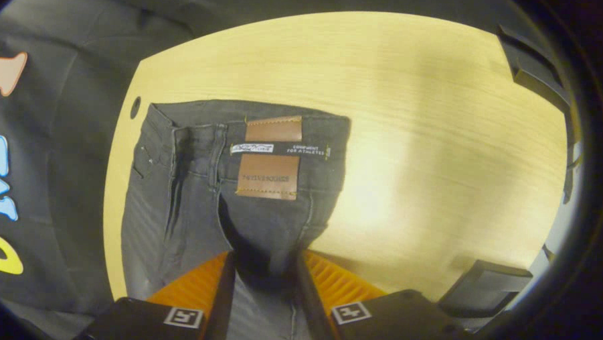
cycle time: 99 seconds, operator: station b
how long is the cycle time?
99 seconds

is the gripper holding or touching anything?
looks like it's on the dark fabric

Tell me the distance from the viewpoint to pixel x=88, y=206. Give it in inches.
Maybe 21.5 inches.

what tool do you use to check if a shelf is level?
a spirit level

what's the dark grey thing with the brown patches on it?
it's a pair of dark grey jeans.

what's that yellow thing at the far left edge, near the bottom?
it's a curved yellow shape on the black cloth, maybe a letter or number.

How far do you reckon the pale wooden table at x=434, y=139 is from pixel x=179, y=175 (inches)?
Somewhere around 10.9 inches.

